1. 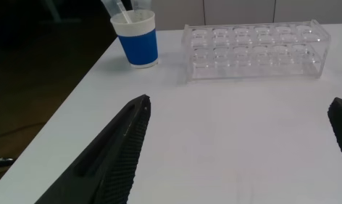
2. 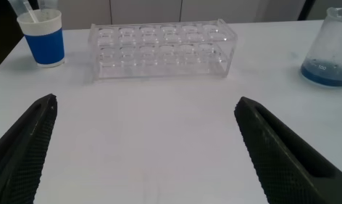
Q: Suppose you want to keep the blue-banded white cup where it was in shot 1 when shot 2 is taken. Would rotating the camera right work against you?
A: yes
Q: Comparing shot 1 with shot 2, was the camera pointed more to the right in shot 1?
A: no
